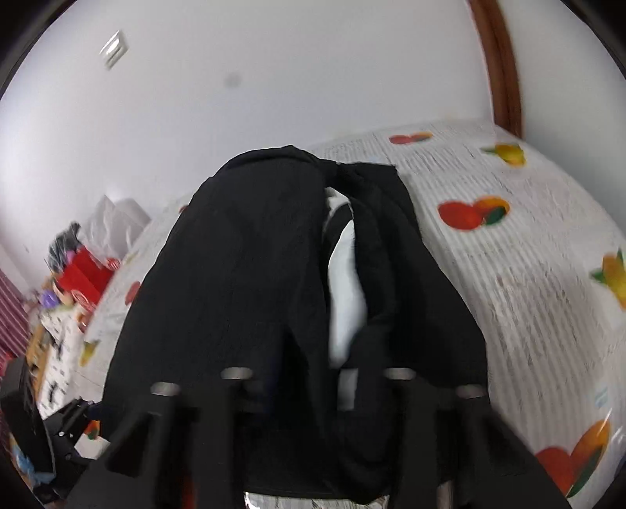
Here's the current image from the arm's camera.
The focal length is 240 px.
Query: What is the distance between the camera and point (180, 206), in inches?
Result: 21.0 inches.
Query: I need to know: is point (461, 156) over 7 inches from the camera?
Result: Yes.
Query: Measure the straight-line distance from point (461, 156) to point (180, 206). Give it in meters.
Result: 0.612 meters.
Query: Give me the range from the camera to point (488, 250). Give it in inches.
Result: 6.6 inches.
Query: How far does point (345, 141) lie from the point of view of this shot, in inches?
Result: 17.6 inches.
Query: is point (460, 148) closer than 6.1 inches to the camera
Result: No.
